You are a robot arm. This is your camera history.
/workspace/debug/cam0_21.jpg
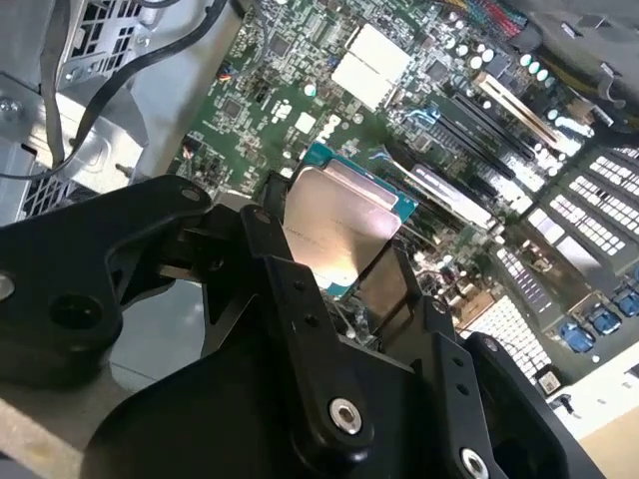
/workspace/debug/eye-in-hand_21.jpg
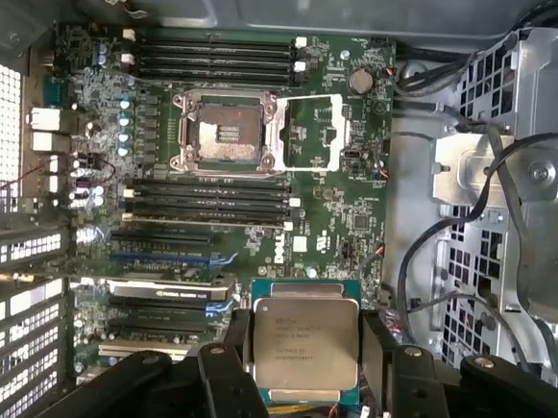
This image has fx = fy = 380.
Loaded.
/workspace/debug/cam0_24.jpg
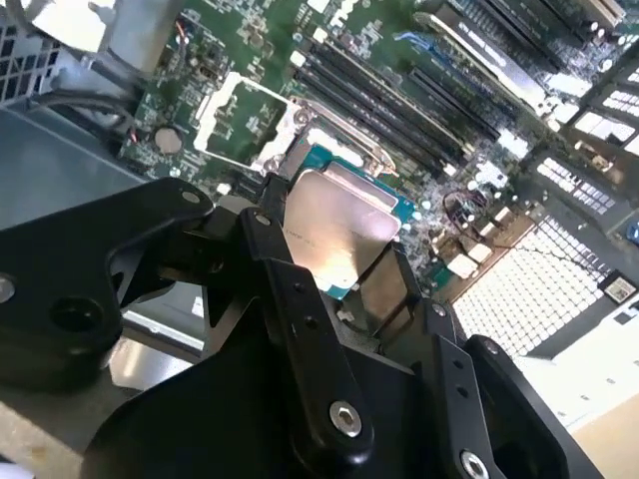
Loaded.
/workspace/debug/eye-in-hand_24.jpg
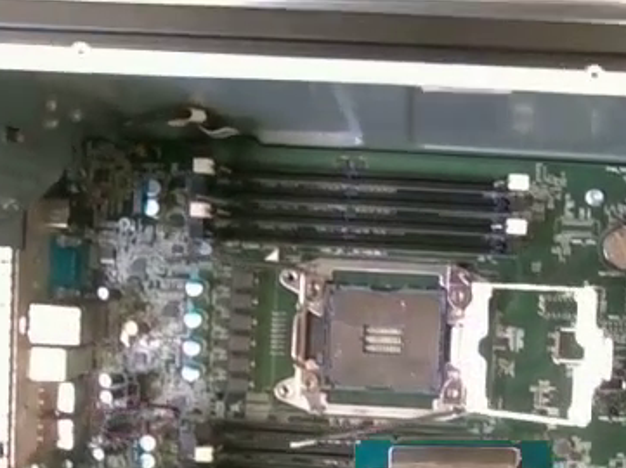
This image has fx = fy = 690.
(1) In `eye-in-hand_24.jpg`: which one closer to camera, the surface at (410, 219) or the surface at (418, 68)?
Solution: The surface at (418, 68)
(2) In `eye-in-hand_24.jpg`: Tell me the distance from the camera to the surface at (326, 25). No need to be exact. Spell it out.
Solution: Nineteen centimetres
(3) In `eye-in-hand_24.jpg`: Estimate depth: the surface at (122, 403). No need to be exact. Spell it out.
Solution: Thirty-four centimetres
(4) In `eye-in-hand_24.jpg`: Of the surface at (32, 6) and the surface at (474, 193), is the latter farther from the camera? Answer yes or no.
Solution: Yes
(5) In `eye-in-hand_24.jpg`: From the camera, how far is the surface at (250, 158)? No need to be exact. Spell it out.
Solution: Thirty-five centimetres
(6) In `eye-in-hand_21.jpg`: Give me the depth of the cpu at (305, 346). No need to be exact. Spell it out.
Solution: Sixteen centimetres
